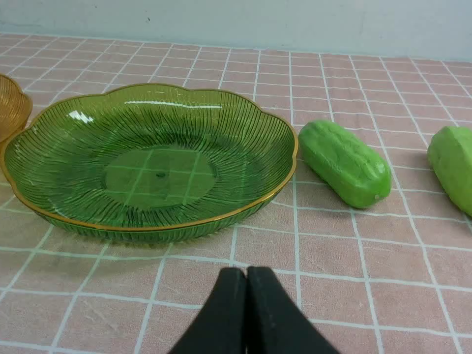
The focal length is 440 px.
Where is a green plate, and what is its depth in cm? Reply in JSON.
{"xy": [144, 163], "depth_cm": 43.2}
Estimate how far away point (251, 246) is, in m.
0.345
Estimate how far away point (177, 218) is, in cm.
36.7
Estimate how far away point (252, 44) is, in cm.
72.8
